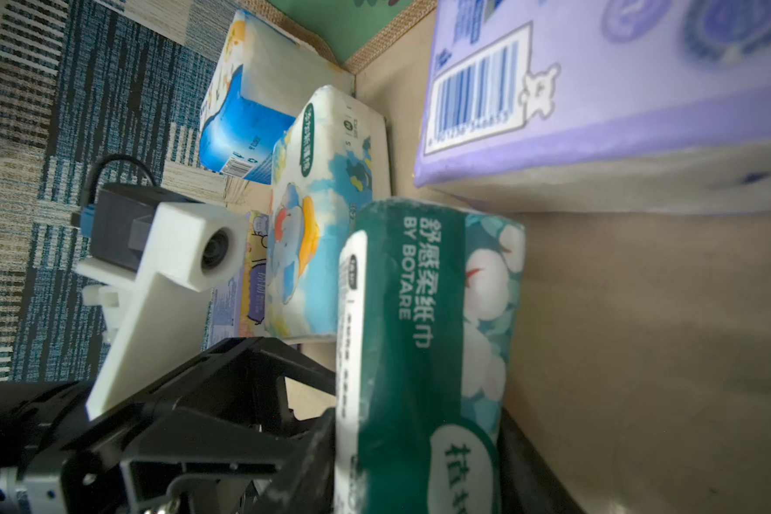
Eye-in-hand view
you're the gripper. is the cartoon-print pack at pixel (317, 226) less than 0.2 m from your fingertips? Return a boolean.
true
Relative to the gripper, how far over to the left or right is the lavender pack at pixel (635, 91), in metres? Use a full sentence.
Relative to the jaws, the side-to-side position of the lavender pack at pixel (635, 91) is 0.042 m to the right.
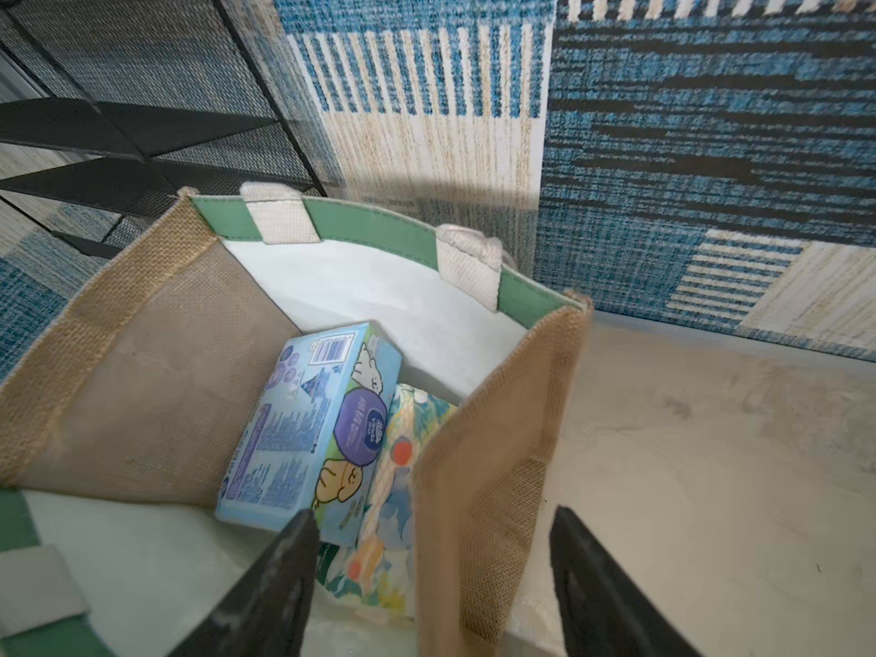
you're the gripper. is the bag at pixel (143, 370) less than 0.4 m from your fingertips? Return a boolean.
true
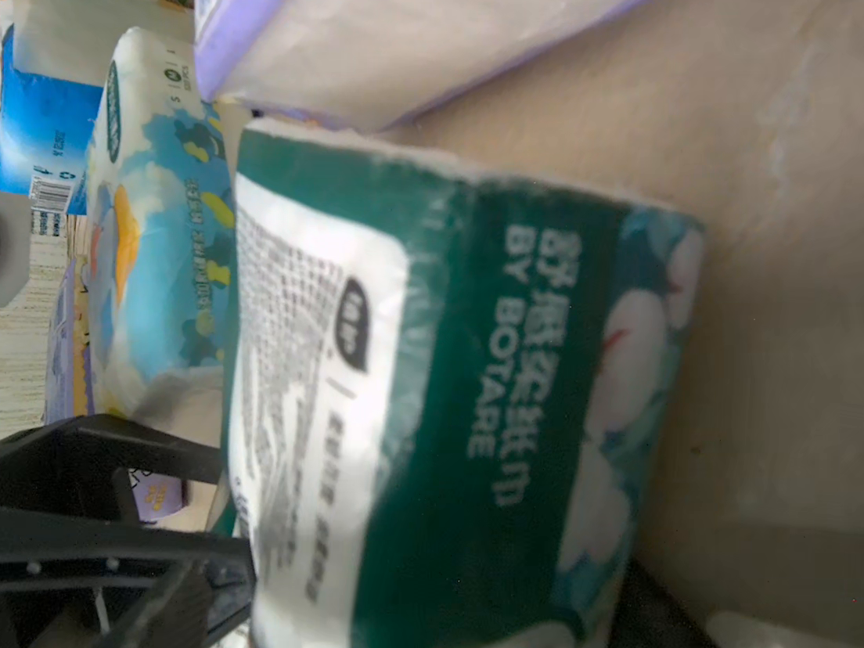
you're the gripper. is the green-white tissue pack at pixel (434, 396) less than 0.08 m from your fingertips? Return a boolean.
true
